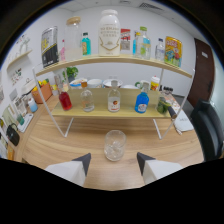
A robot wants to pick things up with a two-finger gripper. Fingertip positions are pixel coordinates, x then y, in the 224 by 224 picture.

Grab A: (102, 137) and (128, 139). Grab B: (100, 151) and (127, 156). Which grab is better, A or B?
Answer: A

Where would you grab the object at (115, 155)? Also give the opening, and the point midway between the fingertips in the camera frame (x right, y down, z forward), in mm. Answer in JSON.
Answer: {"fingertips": [[102, 142], [129, 143]], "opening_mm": 83, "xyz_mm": [11, 93, 254]}

